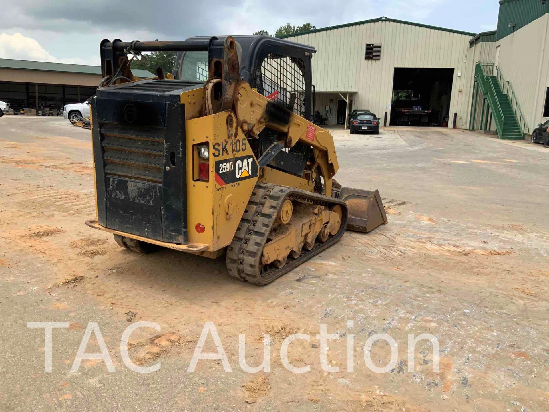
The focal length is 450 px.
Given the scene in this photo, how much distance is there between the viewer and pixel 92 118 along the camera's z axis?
4.59 meters

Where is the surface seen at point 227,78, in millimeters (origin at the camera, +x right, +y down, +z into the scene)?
(-426, -1149, 4094)

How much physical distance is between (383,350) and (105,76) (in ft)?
12.9

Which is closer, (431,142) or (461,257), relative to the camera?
(461,257)

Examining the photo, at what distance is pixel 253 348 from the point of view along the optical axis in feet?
11.6

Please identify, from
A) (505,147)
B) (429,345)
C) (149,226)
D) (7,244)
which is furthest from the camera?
(505,147)

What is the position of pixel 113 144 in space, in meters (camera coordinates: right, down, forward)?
(-1.59, -0.60, 4.48)

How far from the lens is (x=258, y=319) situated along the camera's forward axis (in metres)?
4.02

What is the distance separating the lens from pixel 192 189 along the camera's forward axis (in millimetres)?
4176

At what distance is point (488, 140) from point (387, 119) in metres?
10.1

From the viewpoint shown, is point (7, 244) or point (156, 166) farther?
point (7, 244)

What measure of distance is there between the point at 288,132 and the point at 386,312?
237 cm

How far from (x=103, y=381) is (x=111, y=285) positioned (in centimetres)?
171

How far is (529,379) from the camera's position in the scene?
3.26 m

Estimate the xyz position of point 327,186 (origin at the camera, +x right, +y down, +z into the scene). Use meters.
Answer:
(0.81, -0.29, 6.93)

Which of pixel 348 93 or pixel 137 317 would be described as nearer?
pixel 137 317

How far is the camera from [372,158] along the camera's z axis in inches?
663

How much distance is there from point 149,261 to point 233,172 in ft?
5.78

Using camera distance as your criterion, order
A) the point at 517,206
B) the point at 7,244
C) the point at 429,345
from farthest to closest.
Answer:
the point at 517,206
the point at 7,244
the point at 429,345

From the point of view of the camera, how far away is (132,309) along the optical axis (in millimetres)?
4152

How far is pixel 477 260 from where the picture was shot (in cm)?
598

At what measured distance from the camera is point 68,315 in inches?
157

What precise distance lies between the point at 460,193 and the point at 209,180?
7.97m
